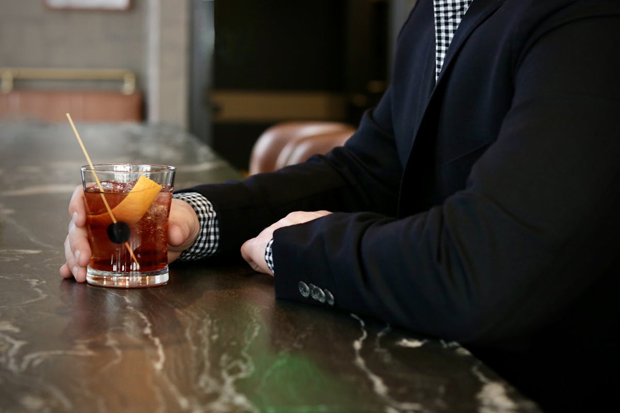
breadth of the orange peel garnish located at (130, 204):
2 cm
lens-to-gingham shirt cuff located at (205, 226) distance:
103 cm
length of the wooden cocktail pick located at (102, 192):
13 cm
the cocktail glass located at (127, 223) measured length:
9 cm
